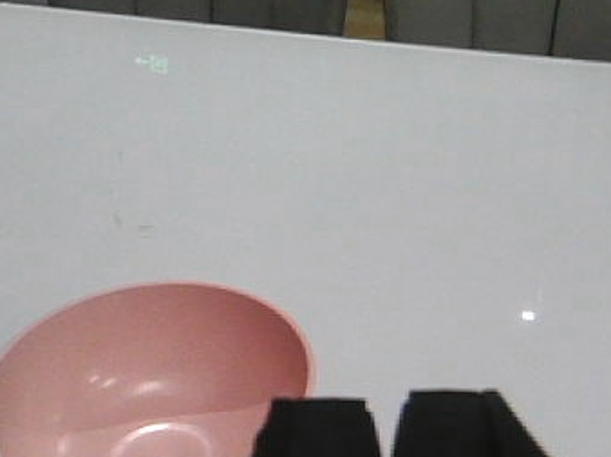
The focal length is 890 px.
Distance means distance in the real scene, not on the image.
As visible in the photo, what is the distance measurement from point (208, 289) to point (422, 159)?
285 mm

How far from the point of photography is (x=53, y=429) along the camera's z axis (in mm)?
401

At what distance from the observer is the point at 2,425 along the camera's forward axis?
369 mm

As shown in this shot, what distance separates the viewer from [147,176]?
650 millimetres

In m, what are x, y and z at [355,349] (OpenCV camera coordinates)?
(0.027, 0.065, 0.479)

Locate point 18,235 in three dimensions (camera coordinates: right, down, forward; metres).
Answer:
(-0.181, 0.004, 0.580)

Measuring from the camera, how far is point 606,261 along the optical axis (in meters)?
0.55

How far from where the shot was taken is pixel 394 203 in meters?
0.61

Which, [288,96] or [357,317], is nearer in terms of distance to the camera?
[357,317]

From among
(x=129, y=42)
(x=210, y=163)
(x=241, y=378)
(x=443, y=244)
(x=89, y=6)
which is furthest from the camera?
(x=89, y=6)

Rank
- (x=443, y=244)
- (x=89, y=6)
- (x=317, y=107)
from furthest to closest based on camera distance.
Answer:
1. (x=89, y=6)
2. (x=317, y=107)
3. (x=443, y=244)

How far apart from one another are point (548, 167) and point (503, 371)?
0.24 m

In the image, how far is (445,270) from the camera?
544 mm

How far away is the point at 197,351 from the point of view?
1.427ft

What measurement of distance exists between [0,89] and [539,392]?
0.54 m

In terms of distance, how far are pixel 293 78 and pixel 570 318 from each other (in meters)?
0.39

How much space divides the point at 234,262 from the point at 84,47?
40.5 centimetres

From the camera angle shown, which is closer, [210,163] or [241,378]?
[241,378]

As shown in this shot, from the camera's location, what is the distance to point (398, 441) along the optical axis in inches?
3.94

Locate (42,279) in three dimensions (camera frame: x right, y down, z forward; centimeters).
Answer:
(-15.4, 3.0, 53.9)

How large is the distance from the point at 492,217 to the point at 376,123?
0.17m

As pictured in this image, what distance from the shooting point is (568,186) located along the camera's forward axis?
633 millimetres

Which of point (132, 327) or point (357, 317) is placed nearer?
point (132, 327)
